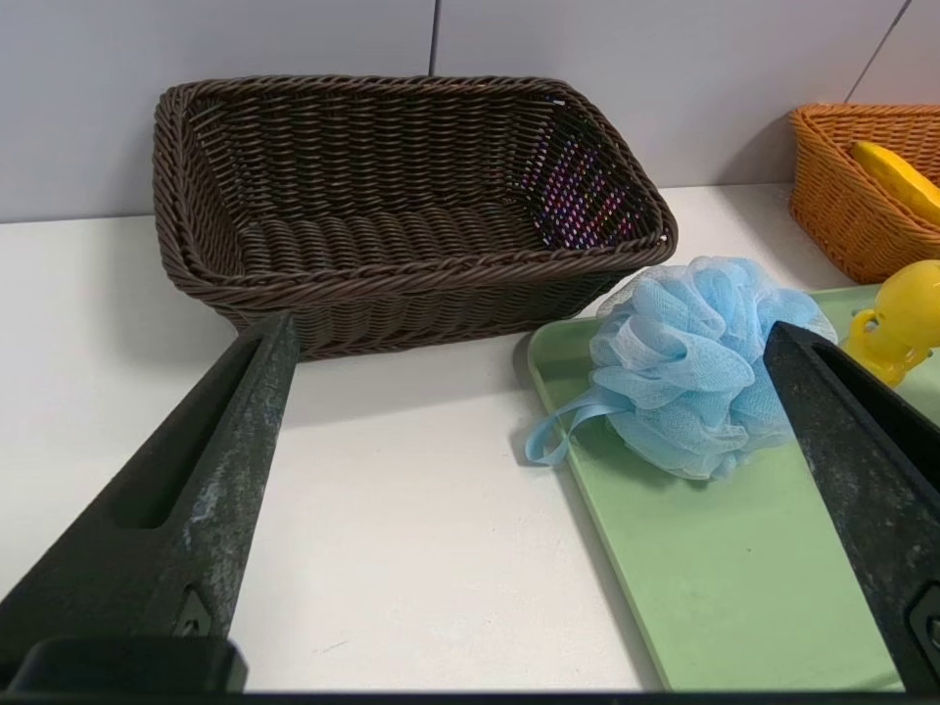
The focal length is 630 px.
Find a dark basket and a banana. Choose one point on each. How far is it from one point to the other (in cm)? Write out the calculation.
Dark basket: at (418, 209), depth ≈ 50.2 cm
Banana: at (901, 179), depth ≈ 57.6 cm
Gap in the image plane ≈ 44.0 cm
Depth gap = 57.6 − 50.2 = 7.4 cm
Distance = √(gap in the image plane² + depth gap²) = √(44.0² + 7.4²) = 44.6 cm
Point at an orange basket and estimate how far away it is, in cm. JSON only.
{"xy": [875, 238], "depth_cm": 50.5}
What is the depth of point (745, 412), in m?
0.331
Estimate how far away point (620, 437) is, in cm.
39.8
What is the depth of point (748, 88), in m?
0.541
